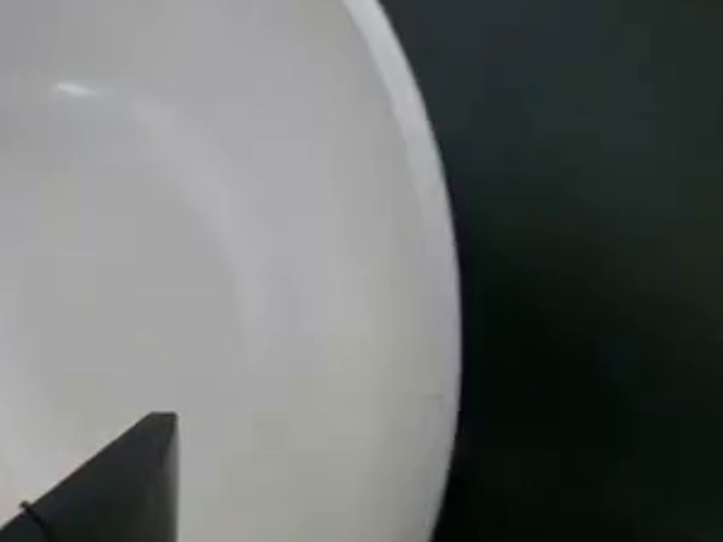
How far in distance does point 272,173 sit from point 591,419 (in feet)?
0.233

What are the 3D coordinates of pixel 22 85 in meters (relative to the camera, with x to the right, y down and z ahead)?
(-0.064, -0.035, 0.142)

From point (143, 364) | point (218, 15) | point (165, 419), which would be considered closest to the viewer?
point (165, 419)

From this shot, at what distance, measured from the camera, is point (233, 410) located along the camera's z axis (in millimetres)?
137

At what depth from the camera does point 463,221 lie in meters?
0.150

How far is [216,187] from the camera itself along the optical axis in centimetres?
14.0

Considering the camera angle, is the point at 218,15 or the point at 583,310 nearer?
the point at 218,15

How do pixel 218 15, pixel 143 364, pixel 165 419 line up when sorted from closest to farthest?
pixel 165 419 → pixel 218 15 → pixel 143 364

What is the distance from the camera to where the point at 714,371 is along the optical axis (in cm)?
14.4

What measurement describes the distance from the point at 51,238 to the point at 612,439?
11.0 cm

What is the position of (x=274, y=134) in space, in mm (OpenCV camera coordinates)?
(-14, -22, 127)

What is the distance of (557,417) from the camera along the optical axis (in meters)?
0.148

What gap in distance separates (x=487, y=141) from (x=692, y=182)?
0.113 ft

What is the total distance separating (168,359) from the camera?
141mm

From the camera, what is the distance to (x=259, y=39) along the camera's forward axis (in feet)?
0.385

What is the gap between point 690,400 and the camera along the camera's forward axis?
0.145 meters

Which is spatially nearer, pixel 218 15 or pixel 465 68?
pixel 218 15

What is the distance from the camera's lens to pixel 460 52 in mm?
151

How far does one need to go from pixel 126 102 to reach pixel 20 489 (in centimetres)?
7.8

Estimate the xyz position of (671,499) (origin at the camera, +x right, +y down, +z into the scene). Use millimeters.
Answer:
(52, 40, 145)

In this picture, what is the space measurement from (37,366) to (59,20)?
2.56 inches

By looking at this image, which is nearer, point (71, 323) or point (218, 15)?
point (218, 15)

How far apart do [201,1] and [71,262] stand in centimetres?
5.7
